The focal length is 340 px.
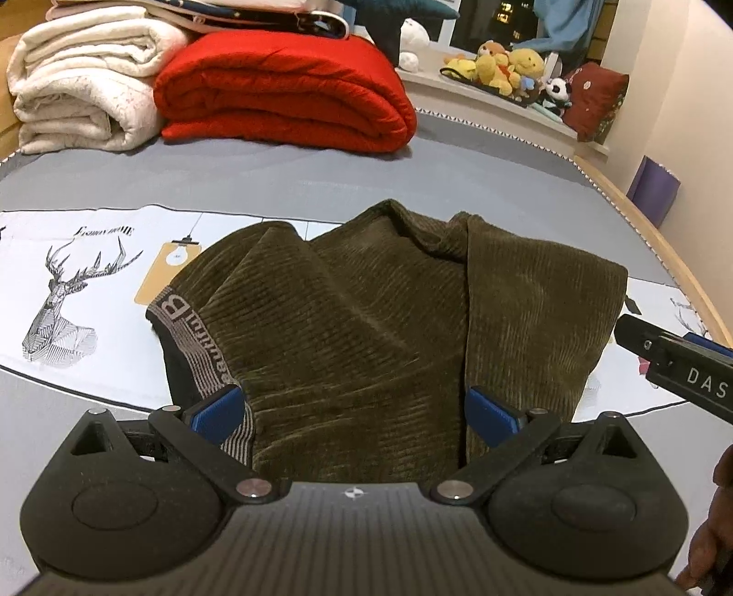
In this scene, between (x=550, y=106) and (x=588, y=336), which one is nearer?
(x=588, y=336)

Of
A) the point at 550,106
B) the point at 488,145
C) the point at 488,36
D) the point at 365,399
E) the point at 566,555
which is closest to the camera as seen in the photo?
the point at 566,555

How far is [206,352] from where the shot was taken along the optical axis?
28.2 centimetres

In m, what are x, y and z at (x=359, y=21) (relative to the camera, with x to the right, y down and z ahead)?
(0.003, -0.699, 0.628)

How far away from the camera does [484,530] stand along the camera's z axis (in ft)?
0.154

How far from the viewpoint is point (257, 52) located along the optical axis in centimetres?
48.5

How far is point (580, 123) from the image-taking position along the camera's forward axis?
0.987 meters

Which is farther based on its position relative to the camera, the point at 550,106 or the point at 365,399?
the point at 550,106

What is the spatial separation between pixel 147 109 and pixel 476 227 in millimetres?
699

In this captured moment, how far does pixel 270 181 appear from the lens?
54.5 centimetres

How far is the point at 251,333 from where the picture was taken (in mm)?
303

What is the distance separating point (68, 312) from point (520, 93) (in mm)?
1517

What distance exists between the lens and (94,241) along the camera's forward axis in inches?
14.75

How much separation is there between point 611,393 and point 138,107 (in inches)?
38.46

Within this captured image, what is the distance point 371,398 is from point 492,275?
18.8cm

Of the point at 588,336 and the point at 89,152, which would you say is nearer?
the point at 588,336

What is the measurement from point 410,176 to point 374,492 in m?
0.665

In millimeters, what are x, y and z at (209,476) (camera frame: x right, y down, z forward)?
(-32, 37, 61)

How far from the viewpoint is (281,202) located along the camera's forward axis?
19.88 inches

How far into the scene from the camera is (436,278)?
37.2cm

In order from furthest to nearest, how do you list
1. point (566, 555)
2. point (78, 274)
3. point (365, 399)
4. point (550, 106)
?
point (550, 106), point (78, 274), point (365, 399), point (566, 555)

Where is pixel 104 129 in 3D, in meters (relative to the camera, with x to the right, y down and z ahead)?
(-0.576, -0.397, 0.533)

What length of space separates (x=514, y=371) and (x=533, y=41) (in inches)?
65.14
